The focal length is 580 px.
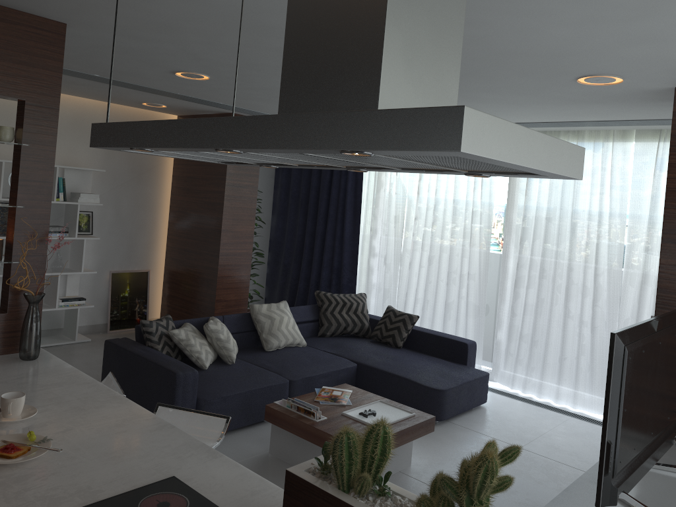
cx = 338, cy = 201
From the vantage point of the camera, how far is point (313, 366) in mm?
4902

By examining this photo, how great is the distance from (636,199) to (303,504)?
4.48 m

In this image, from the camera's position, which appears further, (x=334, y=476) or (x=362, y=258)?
(x=362, y=258)

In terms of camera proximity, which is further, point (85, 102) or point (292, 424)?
point (85, 102)

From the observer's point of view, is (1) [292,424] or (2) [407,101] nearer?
(2) [407,101]

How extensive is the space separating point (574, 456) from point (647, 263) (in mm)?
1744

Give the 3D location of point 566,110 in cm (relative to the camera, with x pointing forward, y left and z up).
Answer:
(445, -174, 69)

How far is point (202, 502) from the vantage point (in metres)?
1.79

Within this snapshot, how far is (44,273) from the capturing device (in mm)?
3180

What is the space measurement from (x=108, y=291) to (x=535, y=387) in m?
4.66

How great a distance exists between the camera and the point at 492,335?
6.06 m

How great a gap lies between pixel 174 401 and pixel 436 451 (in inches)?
73.1

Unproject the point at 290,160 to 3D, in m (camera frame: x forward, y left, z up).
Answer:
(1.31, 0.11, 0.09)

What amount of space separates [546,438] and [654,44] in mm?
3214

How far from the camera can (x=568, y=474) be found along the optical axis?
13.0 ft

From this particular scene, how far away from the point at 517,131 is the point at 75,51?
3.74 metres

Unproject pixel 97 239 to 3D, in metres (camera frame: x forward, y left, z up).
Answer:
(6.12, 2.53, -0.40)

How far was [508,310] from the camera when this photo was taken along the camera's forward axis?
582 cm

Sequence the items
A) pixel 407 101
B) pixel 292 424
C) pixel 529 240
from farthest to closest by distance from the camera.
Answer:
1. pixel 529 240
2. pixel 292 424
3. pixel 407 101

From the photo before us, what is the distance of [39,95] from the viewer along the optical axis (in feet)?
10.2

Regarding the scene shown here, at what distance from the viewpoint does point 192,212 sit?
21.8 ft

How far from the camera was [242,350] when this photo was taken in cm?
520

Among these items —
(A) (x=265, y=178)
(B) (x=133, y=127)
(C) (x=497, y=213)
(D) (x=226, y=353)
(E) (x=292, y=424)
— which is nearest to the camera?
(B) (x=133, y=127)
